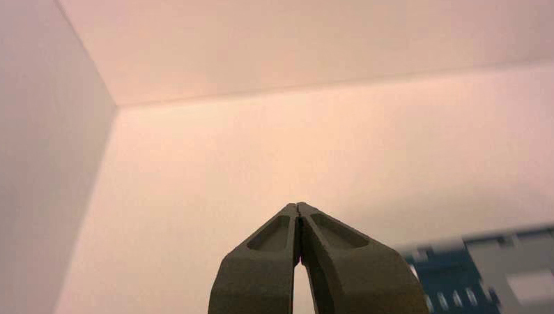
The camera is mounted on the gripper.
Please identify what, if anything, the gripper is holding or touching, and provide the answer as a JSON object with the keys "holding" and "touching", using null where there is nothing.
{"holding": null, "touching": null}
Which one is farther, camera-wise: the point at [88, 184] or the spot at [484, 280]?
The point at [88, 184]
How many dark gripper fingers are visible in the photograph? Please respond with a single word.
Two
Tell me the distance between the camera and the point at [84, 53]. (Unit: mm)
501 millimeters
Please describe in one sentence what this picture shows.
The picture shows a dark gripper in front of a plain, pale wall and ceiling with a warm pinkish tint, with a blurry blue and grey panel-like area bearing pale marks at the lower right.
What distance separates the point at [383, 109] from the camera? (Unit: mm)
585 millimeters
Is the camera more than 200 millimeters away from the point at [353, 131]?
Yes
